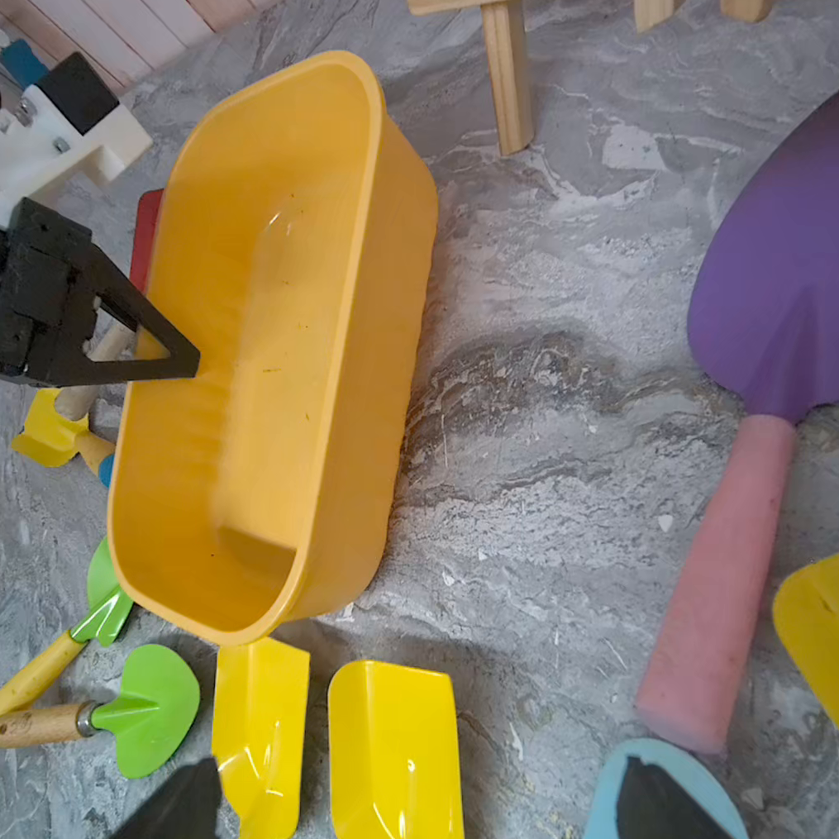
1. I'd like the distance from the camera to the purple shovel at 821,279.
Roughly 195 millimeters.
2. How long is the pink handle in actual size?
Roughly 105 millimeters.
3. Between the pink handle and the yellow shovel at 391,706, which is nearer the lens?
The pink handle.
